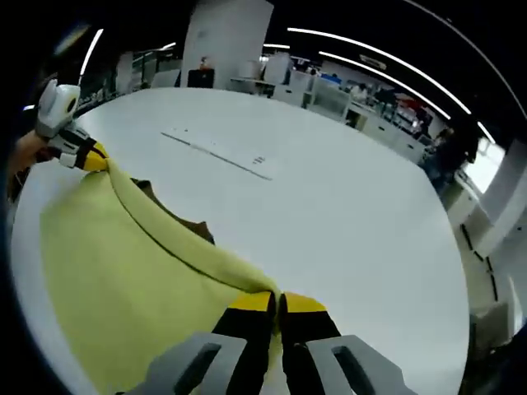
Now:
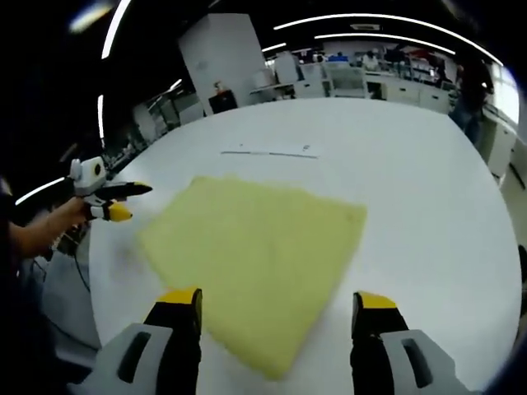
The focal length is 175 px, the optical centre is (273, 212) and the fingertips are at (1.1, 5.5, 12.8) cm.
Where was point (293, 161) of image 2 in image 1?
[232, 174]
